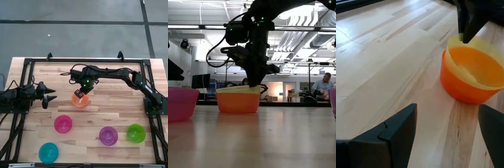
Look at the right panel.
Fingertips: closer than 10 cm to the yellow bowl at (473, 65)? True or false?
false

